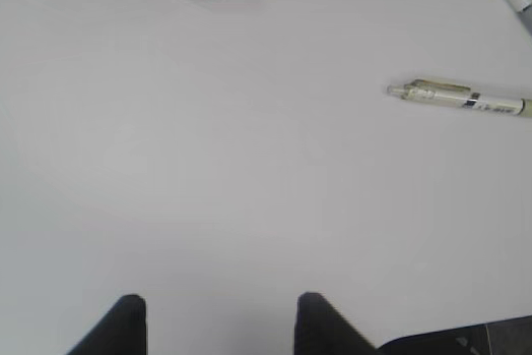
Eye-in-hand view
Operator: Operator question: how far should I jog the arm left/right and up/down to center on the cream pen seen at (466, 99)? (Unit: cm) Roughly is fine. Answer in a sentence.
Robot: To face the cream pen seen at (466, 99) head-on, the hand should translate 17 centimetres right and 1 centimetre up.
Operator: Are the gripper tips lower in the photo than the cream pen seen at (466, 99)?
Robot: Yes.
